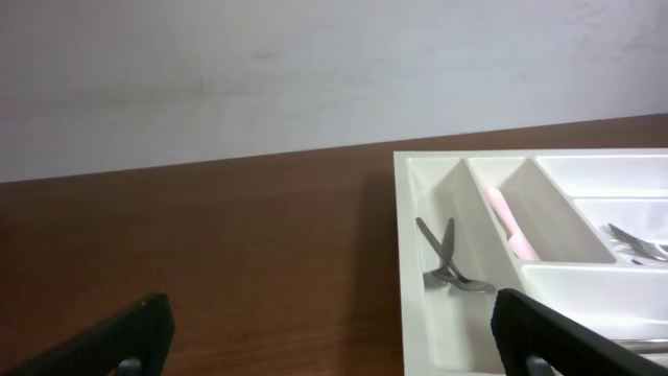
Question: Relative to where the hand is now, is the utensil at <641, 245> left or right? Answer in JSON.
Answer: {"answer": "right"}

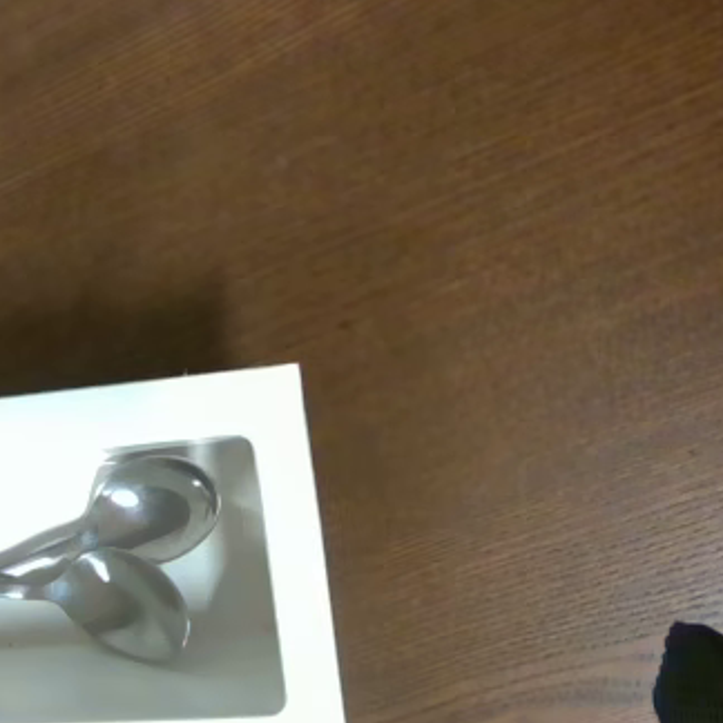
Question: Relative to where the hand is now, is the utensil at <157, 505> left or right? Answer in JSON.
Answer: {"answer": "left"}

